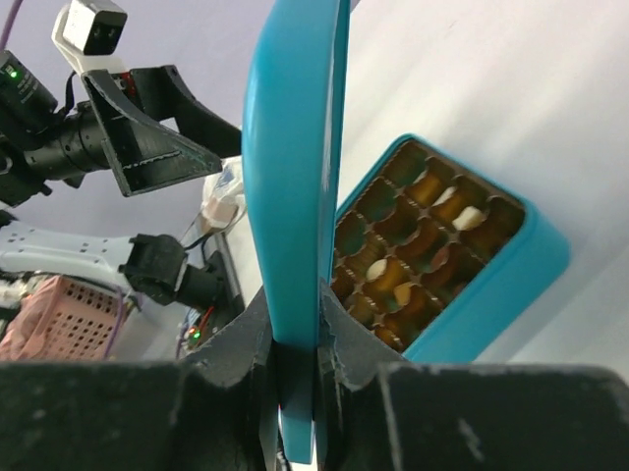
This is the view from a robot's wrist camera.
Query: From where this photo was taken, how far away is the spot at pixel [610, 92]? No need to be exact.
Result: 33 centimeters
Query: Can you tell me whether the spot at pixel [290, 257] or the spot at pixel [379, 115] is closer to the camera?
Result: the spot at pixel [290, 257]
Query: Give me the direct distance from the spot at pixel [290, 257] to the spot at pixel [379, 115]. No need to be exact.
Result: 52 centimeters
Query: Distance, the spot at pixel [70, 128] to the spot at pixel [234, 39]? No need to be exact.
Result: 51 centimeters
